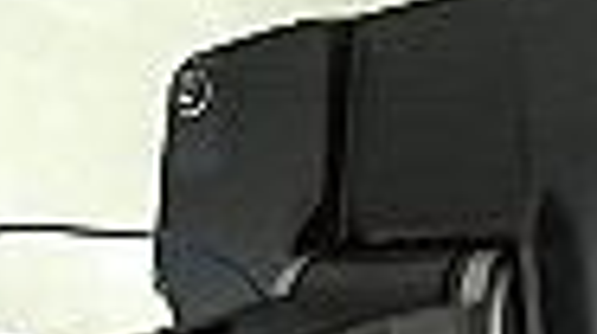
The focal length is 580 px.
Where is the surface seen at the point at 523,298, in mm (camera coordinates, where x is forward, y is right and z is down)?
(367, 147, 86)

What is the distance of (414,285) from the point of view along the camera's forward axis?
1.215 ft

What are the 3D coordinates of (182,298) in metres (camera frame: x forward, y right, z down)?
(0.633, -0.118, 0.137)

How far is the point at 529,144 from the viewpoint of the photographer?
1.368ft

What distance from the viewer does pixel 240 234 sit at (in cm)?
59.3

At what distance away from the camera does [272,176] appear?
1.901 ft

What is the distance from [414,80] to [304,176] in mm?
138

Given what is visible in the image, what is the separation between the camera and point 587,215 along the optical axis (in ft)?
1.271

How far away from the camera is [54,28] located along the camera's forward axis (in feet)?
4.285

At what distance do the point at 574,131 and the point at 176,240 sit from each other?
0.422 meters

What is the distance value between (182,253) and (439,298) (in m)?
0.348

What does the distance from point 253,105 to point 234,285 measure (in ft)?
0.599

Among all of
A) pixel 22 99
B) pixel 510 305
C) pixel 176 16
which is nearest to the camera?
pixel 510 305

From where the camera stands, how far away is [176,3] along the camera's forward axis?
1.087 meters

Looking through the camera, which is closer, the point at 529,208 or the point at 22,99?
the point at 529,208

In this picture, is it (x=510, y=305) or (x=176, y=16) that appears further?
(x=176, y=16)

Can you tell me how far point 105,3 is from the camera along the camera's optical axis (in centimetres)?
120.7

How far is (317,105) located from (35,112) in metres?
0.964

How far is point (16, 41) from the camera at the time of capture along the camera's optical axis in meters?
1.389

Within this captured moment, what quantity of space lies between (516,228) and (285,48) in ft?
0.972

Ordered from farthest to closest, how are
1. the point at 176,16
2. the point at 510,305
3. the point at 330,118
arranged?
the point at 176,16
the point at 330,118
the point at 510,305

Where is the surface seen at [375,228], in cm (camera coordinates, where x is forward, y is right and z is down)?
(52.6, 7.1, 5.5)
